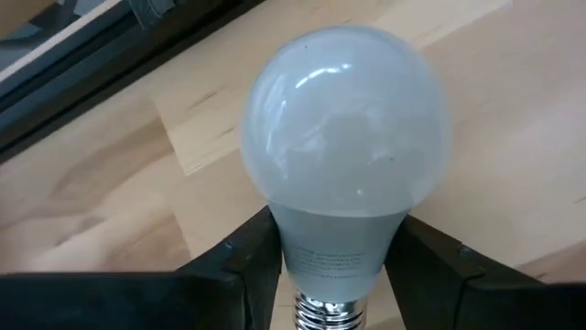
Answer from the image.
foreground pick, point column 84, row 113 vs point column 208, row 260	Point column 208, row 260
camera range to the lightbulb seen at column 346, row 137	5.7cm
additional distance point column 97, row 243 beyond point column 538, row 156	2.6cm
